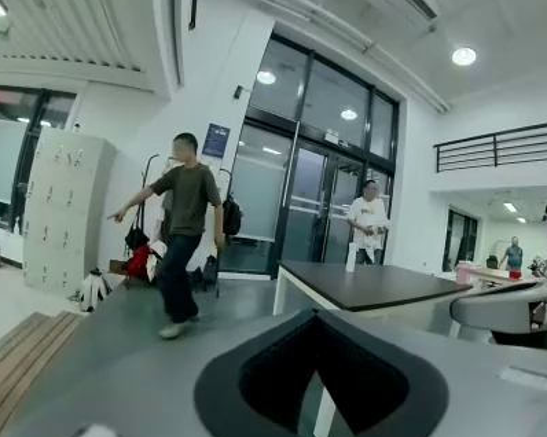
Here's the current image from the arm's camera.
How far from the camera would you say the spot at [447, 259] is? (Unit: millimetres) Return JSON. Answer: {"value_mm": 5515}
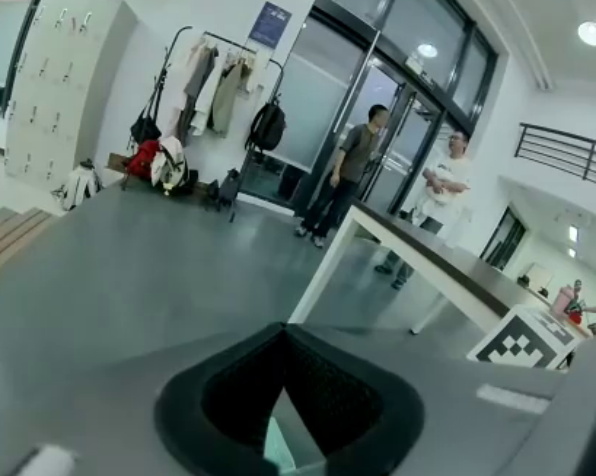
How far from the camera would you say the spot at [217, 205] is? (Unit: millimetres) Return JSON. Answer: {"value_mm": 2056}
